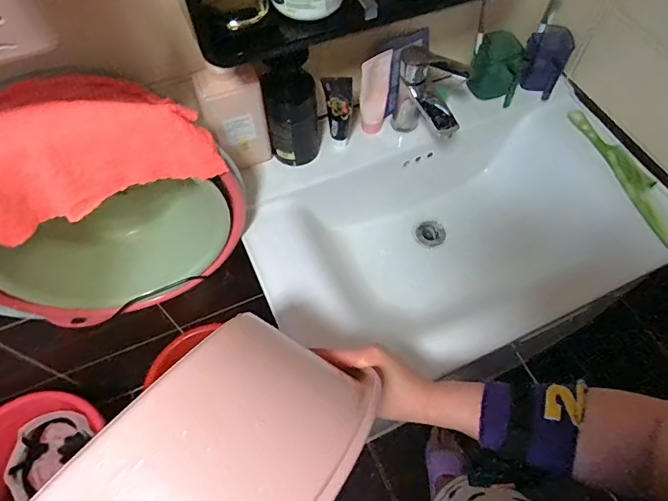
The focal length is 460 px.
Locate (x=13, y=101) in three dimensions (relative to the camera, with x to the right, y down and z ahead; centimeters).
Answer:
(-34.0, -16.0, 51.4)

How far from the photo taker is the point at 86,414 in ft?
3.798

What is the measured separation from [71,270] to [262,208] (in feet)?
0.962

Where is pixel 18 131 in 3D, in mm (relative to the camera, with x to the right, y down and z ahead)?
(-316, -120, 484)

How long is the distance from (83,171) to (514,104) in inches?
28.43

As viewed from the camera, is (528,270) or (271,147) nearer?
(271,147)

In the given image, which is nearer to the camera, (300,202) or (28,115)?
(28,115)

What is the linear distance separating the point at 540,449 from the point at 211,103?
596 mm

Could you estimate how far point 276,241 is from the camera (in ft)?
2.436

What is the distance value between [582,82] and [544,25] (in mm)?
137

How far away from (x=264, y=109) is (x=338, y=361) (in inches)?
16.40

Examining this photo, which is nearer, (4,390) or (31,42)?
(31,42)

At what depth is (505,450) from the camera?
444mm

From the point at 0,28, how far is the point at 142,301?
47.6 centimetres

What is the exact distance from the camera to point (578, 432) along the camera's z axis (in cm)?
40.9

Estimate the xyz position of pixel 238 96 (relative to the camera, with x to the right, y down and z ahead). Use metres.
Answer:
(-0.137, -0.225, 0.683)

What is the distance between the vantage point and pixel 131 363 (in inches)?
52.55

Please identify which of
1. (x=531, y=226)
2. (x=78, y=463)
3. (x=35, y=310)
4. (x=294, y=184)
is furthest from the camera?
(x=531, y=226)

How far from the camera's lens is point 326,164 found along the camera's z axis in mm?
812

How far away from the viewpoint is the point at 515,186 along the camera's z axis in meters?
0.884

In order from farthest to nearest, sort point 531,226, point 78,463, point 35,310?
point 531,226 → point 35,310 → point 78,463

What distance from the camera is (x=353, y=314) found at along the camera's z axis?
0.701m

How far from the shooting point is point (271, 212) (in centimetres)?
76.3
